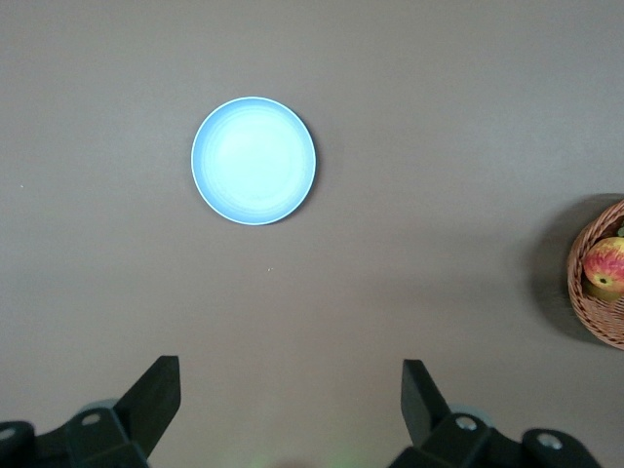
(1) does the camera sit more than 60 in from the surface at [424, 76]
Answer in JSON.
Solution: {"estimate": false}
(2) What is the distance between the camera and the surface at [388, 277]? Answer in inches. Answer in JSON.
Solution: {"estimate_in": 24.9}
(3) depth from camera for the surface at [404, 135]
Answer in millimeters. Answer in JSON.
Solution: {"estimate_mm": 598}
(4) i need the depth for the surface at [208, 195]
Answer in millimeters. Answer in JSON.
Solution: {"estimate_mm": 610}
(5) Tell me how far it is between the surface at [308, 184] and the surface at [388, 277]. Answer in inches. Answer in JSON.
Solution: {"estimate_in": 8.0}
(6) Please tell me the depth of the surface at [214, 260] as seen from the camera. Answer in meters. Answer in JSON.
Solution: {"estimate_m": 0.647}
